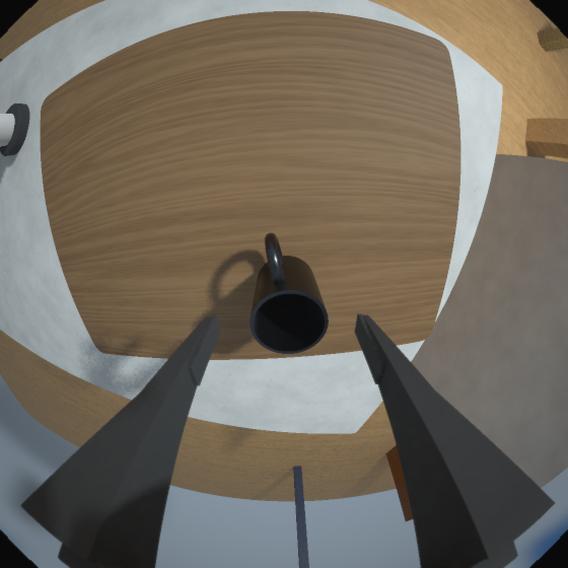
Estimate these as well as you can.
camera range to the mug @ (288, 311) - 0.263 m
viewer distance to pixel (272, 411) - 0.377 m
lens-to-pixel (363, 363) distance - 0.329 m
